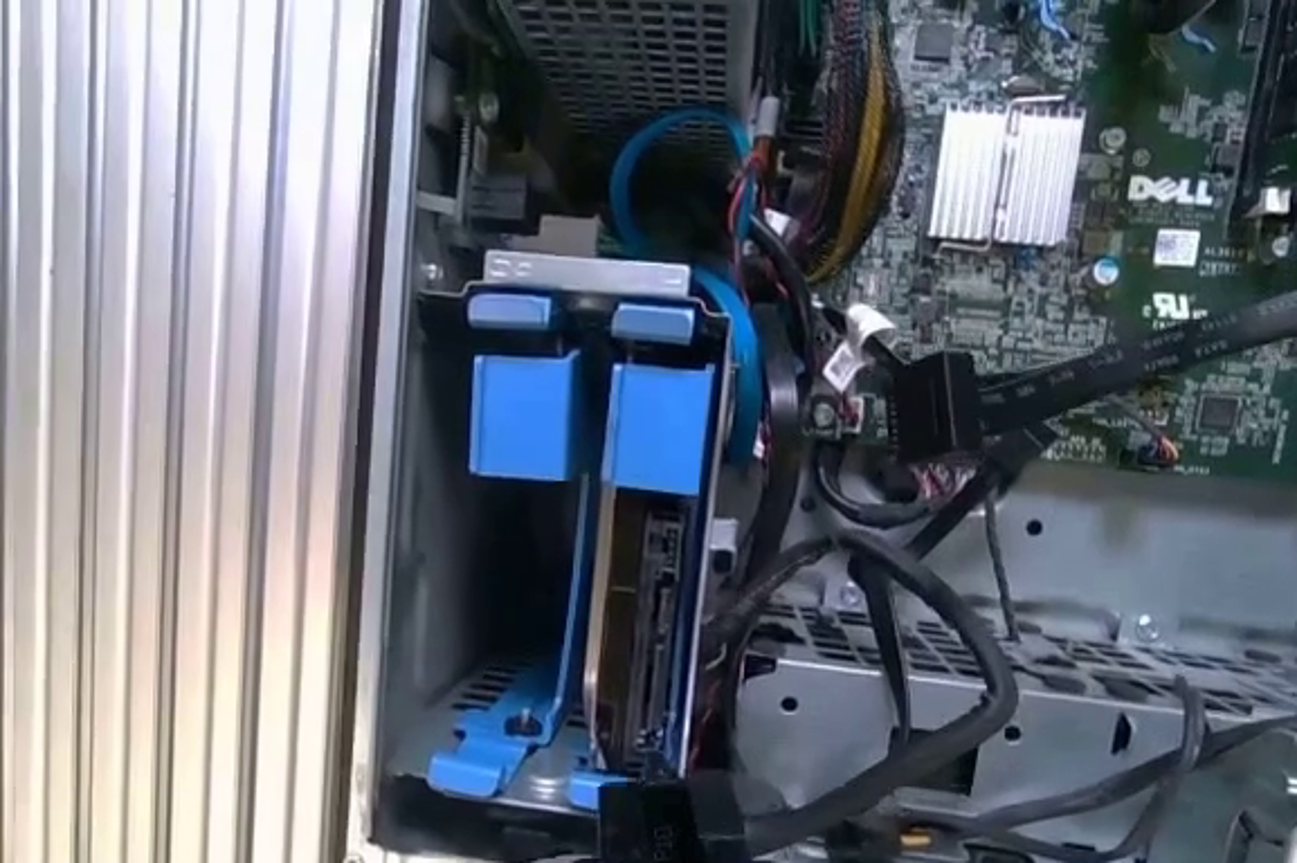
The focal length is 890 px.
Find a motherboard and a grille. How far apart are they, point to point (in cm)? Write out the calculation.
Motherboard: at (1167, 142), depth ≈ 28.6 cm
Grille: at (623, 61), depth ≈ 20.3 cm
Gap in the image plane ≈ 18.1 cm
Depth gap = 28.6 − 20.3 = 8.3 cm
Straight-line distance = √(gap in the image plane² + depth gap²) = √(18.1² + 8.3²) = 19.9 cm
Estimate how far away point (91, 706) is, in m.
0.388
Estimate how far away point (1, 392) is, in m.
0.376
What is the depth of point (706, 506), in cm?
19.6
